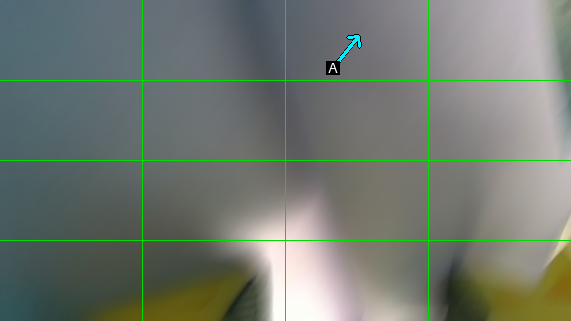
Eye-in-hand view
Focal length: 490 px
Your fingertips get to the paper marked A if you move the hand 0 inches to the right, 2 inches up and 0 inches back.
